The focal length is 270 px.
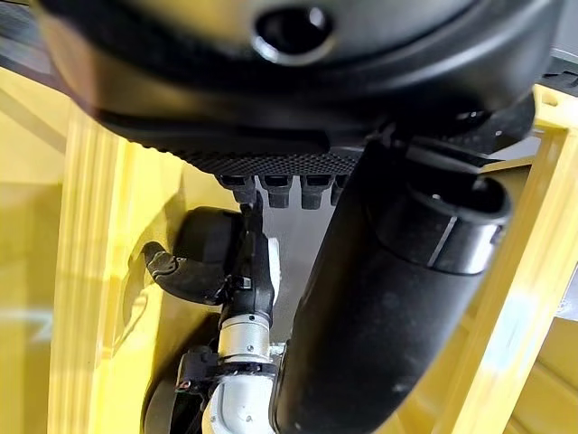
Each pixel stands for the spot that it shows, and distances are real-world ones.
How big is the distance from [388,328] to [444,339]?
1.5 centimetres

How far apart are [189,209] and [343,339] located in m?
0.350

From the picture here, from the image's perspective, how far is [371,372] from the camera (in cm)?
7.3

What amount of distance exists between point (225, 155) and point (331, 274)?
0.043 m

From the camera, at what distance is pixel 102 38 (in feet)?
0.145

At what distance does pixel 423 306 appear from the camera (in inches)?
2.46

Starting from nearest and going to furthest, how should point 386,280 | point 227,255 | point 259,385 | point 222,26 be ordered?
1. point 222,26
2. point 386,280
3. point 259,385
4. point 227,255

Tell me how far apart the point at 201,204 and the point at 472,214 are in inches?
15.39

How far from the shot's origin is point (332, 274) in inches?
2.69

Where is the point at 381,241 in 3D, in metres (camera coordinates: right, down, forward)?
(0.017, 0.003, 0.060)

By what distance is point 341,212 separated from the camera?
0.066 m

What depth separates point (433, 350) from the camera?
0.068 meters

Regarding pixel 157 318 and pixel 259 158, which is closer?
pixel 259 158

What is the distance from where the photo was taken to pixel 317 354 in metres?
0.077

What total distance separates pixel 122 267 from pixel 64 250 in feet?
0.167

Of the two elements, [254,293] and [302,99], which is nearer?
[302,99]

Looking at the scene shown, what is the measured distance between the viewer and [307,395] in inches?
3.25

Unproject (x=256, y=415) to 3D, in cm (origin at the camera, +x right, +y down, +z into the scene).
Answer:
(-4.0, 16.2, 23.7)

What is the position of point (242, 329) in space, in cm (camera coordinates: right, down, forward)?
(-6.0, 10.2, 27.4)

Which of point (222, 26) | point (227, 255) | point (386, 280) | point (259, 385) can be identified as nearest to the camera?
point (222, 26)

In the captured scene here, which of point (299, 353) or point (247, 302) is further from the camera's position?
point (247, 302)

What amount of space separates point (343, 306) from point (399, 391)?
31mm

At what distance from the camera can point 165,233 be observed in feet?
1.099
